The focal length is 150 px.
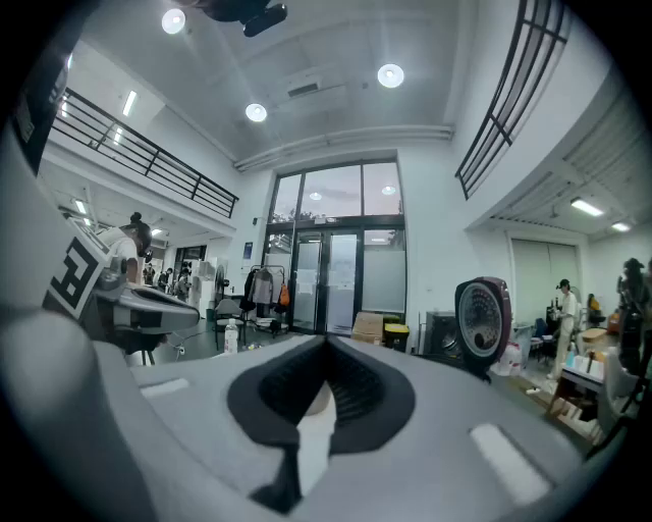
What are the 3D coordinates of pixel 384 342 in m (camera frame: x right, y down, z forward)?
(0.963, 1.336, 2.312)

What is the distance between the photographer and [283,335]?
2.997 meters

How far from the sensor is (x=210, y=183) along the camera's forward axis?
3276 millimetres

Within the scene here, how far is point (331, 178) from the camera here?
376.8cm

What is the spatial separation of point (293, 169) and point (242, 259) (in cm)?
295.1

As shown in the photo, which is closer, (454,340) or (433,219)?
(454,340)

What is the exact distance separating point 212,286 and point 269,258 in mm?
1661

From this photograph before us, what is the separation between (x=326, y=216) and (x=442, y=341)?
10.834ft

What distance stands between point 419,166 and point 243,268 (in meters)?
4.894

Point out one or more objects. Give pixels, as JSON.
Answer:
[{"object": "lid", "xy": [481, 310]}]

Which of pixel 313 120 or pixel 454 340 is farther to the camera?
pixel 313 120

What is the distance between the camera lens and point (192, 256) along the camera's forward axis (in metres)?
4.798

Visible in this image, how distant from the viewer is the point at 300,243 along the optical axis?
3.684m

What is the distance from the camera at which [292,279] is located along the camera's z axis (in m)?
3.566

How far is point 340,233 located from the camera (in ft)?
11.246

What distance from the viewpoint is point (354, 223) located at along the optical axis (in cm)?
332.4

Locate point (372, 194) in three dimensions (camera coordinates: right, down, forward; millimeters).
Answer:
(1068, -1595, 3362)

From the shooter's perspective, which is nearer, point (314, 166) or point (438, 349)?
point (438, 349)
